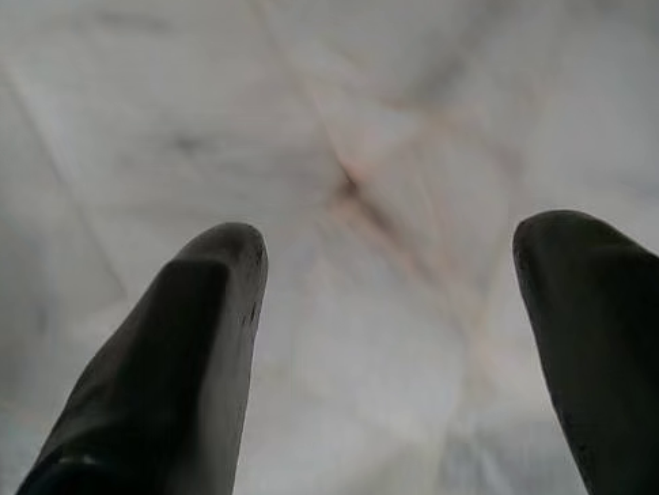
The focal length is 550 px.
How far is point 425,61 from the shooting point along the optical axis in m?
0.824

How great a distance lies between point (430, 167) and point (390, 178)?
64mm

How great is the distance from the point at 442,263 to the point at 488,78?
0.306 meters

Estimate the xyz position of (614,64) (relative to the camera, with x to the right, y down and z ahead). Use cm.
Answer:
(44.5, -28.5, 87.2)

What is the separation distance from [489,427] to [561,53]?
1.868 ft

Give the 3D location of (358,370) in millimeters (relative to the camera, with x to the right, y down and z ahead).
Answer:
(36, 157, 713)

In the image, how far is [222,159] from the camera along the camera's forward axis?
705 mm

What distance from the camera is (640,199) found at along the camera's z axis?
87.4 cm

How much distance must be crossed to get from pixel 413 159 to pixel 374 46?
18.4 cm

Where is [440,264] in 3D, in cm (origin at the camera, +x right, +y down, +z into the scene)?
(14.8, 2.2, 74.5)

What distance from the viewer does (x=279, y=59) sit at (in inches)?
29.70

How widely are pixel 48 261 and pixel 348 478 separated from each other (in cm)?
45.7

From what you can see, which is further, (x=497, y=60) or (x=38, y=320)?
(x=497, y=60)

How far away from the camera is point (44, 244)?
66.2cm

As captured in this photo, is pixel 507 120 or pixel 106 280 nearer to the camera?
pixel 106 280

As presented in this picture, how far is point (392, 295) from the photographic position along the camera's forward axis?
2.384 ft

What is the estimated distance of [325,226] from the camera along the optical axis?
719 mm

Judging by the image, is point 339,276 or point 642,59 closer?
point 339,276

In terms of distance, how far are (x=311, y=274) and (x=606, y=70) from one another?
57.2cm

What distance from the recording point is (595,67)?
0.868 metres

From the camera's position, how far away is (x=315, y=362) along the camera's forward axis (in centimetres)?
70.5
